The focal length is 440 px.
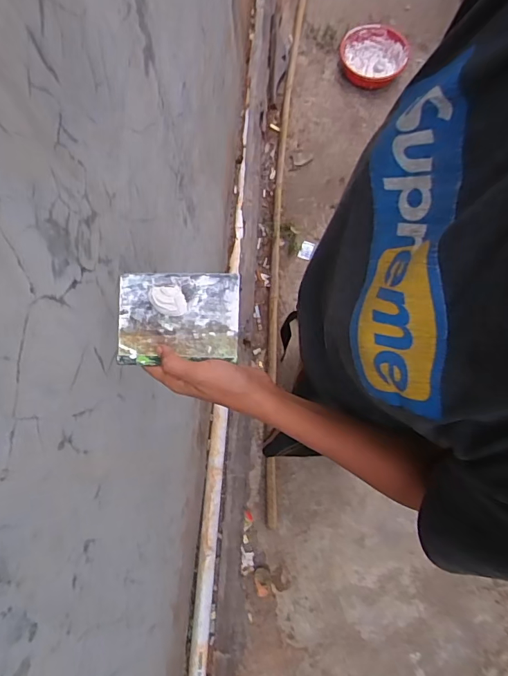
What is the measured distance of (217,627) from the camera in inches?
48.48

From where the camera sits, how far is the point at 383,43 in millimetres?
1795

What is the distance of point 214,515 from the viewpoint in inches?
50.53

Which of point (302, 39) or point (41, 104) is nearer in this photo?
point (41, 104)

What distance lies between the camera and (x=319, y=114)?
174.9 centimetres

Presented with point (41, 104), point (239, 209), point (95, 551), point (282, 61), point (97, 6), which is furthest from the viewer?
point (282, 61)

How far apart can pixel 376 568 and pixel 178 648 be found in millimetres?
591

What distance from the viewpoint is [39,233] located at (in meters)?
0.38

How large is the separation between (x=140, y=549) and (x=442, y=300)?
0.68 metres

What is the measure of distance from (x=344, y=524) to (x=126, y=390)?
38.63 inches

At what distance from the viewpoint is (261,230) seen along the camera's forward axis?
1.60 meters

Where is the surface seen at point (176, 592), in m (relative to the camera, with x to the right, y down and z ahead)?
(-0.177, 0.577, 1.006)

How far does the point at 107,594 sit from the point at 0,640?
0.26m

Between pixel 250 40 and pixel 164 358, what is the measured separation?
1.82 m

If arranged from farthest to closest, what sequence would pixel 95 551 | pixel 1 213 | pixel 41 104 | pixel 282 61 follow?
pixel 282 61
pixel 95 551
pixel 41 104
pixel 1 213

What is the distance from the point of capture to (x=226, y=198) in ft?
5.03

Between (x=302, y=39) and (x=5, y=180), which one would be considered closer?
(x=5, y=180)

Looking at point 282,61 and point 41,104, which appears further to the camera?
point 282,61

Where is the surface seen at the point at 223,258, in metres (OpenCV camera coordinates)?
(-0.093, -0.239, 1.335)

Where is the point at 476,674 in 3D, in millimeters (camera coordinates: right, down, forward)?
(615, 930, 1225)

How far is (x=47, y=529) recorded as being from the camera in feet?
1.36

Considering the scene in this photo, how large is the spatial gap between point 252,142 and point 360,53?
0.61 metres

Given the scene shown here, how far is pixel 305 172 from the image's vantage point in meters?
1.68
